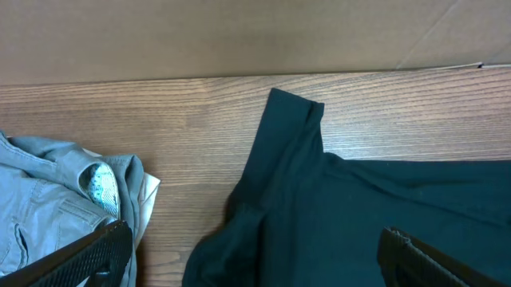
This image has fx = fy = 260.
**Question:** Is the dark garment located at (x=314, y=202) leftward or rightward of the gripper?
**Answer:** Right.

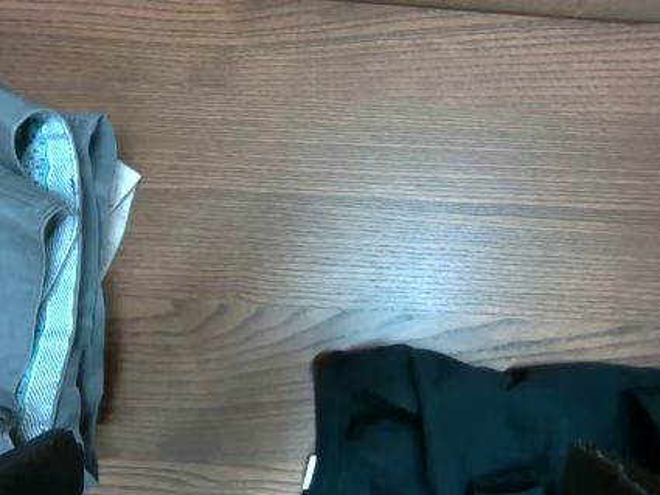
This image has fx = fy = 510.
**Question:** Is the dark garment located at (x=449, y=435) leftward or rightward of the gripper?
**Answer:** Right.

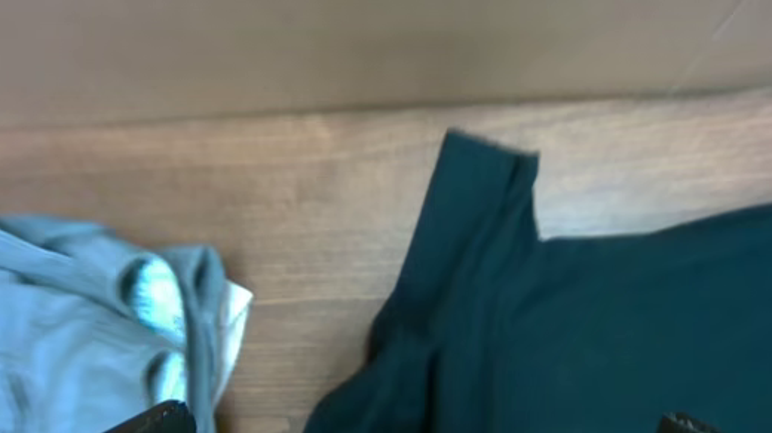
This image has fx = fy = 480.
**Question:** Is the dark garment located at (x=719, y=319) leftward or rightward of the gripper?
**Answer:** Right.

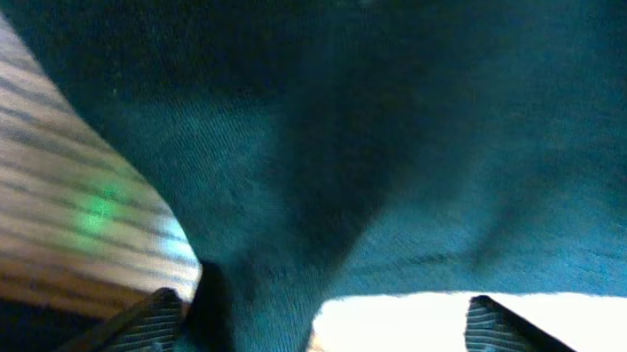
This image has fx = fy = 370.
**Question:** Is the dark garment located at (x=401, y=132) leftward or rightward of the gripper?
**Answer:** Right.

